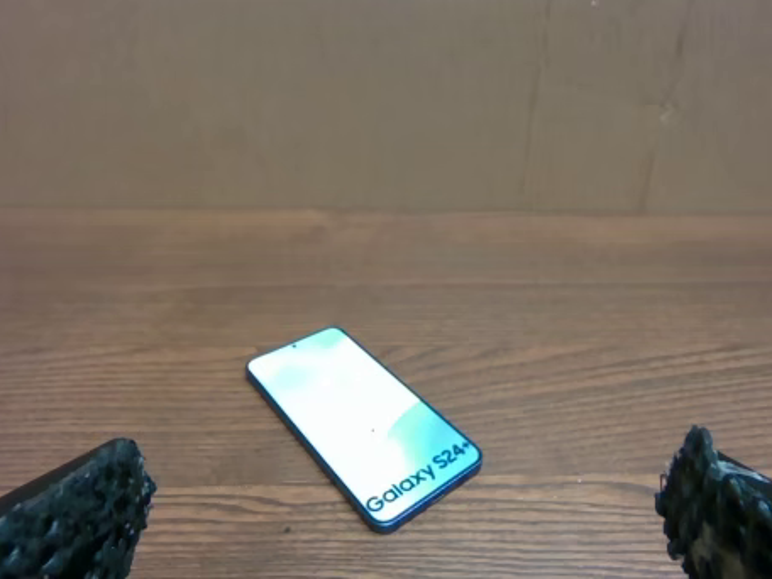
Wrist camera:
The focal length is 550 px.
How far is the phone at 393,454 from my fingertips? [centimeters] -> Looks like 22.0 cm.
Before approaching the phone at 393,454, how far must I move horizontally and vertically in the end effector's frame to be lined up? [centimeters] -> You'd move 1.2 cm left and 15.1 cm down.
